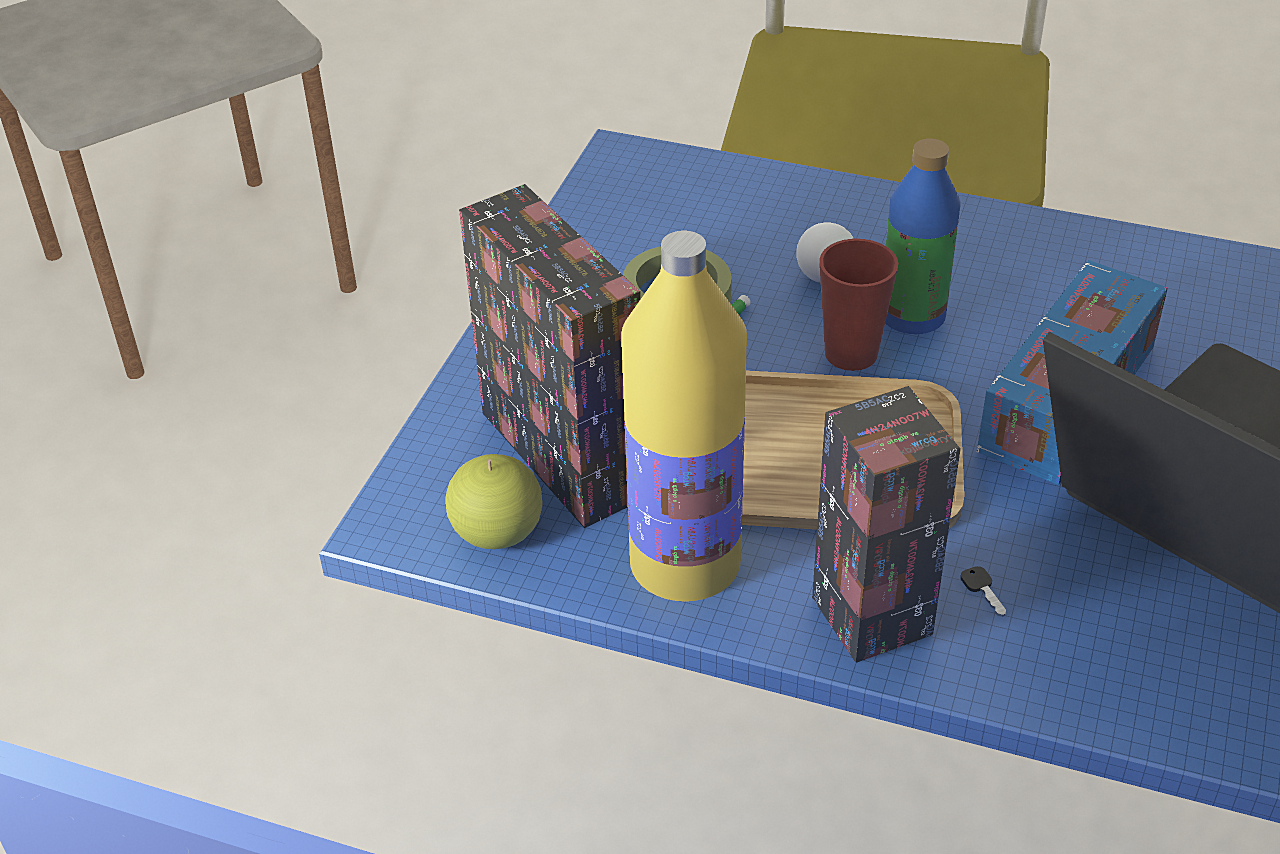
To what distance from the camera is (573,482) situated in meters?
1.35

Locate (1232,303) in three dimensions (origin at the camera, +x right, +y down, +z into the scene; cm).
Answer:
(54.6, -11.4, 156.5)

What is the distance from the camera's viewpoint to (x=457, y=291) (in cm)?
285.9

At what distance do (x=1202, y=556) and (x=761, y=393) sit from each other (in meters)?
0.39

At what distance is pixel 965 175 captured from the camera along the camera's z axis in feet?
7.47

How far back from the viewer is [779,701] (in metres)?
2.22

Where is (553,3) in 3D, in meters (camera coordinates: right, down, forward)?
(-0.181, -0.888, 3.562)

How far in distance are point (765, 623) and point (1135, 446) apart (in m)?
0.30

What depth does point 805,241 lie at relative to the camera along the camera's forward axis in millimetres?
1571

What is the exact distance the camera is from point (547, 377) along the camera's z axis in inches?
51.56

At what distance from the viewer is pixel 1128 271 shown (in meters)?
1.60

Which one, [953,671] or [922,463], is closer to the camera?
[922,463]

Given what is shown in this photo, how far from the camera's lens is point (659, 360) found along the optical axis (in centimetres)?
115.7

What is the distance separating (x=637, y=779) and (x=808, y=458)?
834 mm

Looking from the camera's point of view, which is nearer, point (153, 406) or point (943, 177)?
point (943, 177)

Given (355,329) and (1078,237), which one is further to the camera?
(355,329)

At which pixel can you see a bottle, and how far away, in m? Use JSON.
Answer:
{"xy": [684, 428], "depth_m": 1.190}

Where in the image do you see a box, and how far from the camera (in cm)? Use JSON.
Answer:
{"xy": [883, 521], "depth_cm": 116.8}

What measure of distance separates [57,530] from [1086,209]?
1795 mm
